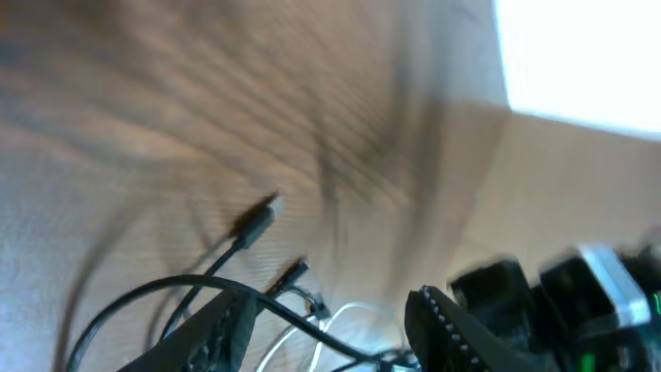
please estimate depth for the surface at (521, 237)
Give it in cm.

~93.4 centimeters

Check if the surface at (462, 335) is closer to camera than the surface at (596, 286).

yes

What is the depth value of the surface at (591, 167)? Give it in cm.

~87.4 centimeters

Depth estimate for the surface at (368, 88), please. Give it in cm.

~28.8 centimeters

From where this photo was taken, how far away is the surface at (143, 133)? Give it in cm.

~14.4 centimeters

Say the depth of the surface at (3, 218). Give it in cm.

~11.5 centimeters

